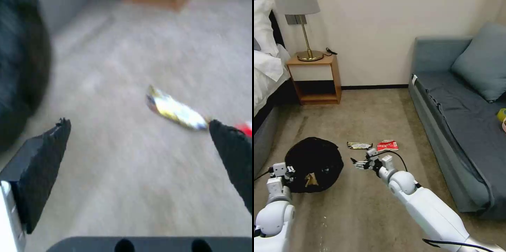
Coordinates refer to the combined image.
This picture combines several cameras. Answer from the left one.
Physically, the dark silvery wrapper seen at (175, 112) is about 7.7 inches in length.
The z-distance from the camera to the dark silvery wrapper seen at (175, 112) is 19.0 inches.
